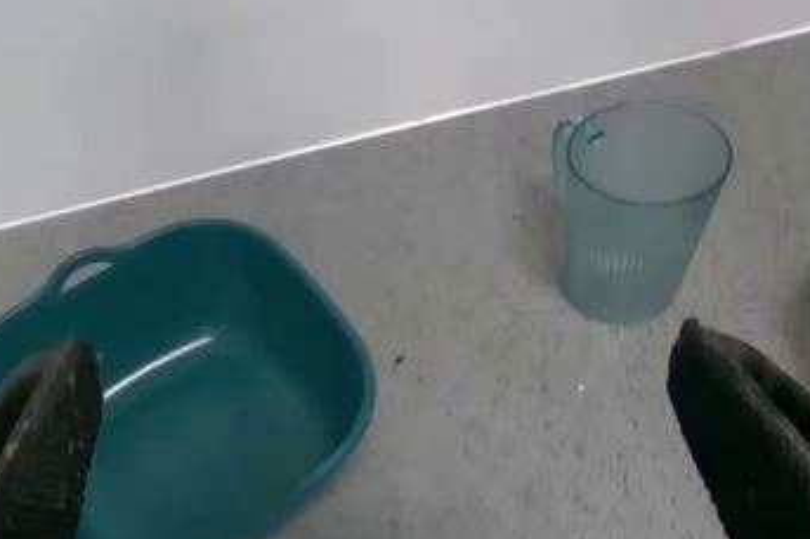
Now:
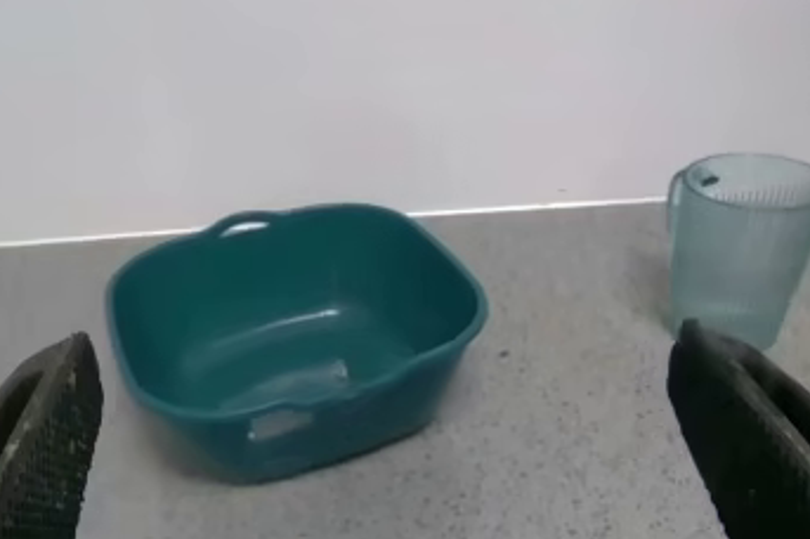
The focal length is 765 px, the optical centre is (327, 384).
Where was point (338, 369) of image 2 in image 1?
[229, 411]
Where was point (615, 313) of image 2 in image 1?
[509, 280]
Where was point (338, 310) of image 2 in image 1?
[213, 336]
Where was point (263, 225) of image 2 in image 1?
[106, 266]
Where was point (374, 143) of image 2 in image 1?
[210, 90]
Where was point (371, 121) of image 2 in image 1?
[202, 67]
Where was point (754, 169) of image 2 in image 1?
[643, 119]
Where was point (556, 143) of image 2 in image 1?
[418, 53]
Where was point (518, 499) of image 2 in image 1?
out of view
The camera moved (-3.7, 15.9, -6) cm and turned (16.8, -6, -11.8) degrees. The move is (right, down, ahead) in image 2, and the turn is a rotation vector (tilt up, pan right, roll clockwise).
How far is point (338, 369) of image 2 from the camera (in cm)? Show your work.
In image 1: (229, 411)
Lens distortion: small
Corrected for the turn = (229, 411) rotated by (-16.8, 6, 11.8) degrees = (279, 628)
Disparity in y = 628 − 369 = 259 px
Pixels from centre = 628 − 384 = 244 px
Depth = (focal length × move down − pixels from centre × move ahead) ÷ disparity = (765 × 15.9 − 244 × (-6)) ÷ 259 = (12163.5 − (-1464)) ÷ 259 = 13627.5 ÷ 259 = 52.6 cm
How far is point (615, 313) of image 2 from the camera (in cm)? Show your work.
In image 1: (509, 280)
Lens distortion: small
Corrected for the turn = (509, 280) rotated by (-16.8, 6, 11.8) degrees = (593, 555)
Disparity in y = 555 − 313 = 242 px
Pixels from centre = 555 − 384 = 171 px
Depth = (focal length × move down − pixels from centre × move ahead) ÷ disparity = (765 × 15.9 − 171 × (-6)) ÷ 242 = (12163.5 − (-1026)) ÷ 242 = 13189.5 ÷ 242 = 54.5 cm
